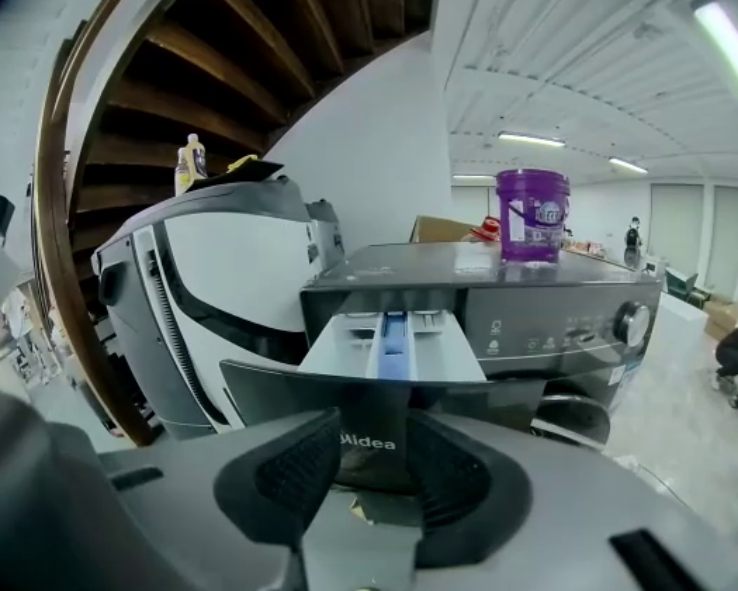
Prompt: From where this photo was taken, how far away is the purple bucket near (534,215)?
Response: I'd say 0.354 meters.

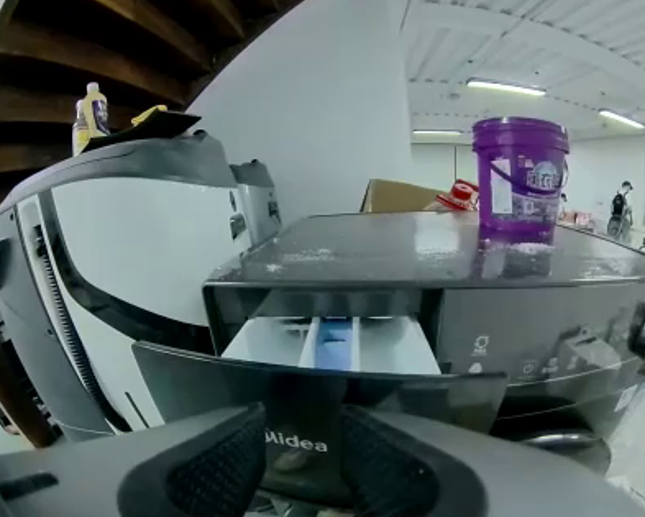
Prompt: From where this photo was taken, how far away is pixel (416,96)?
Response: I'd say 3.980 meters.

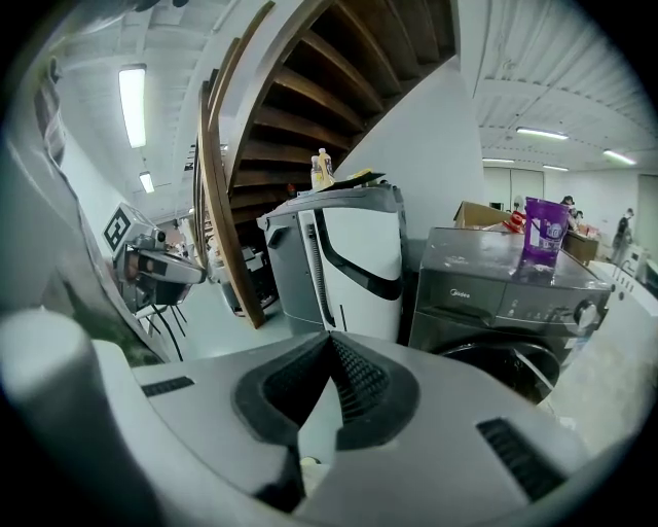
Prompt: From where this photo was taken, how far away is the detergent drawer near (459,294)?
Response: I'd say 0.306 meters.

